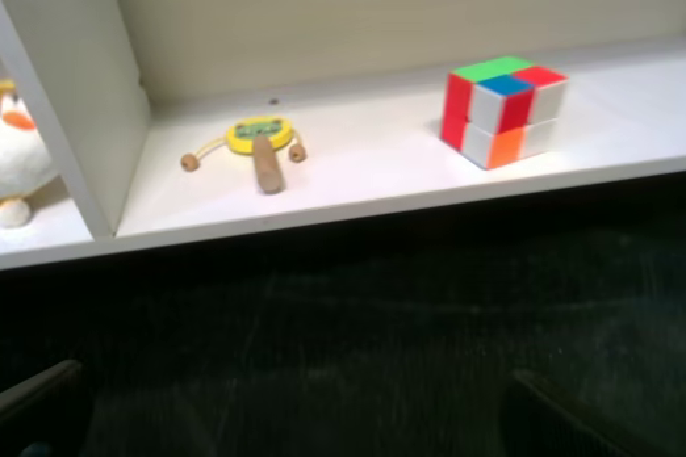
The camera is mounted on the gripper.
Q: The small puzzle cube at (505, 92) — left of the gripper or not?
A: No.
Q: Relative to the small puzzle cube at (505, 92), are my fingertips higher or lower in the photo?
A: Lower.
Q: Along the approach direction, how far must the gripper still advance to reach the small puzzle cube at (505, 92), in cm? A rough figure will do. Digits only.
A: 18
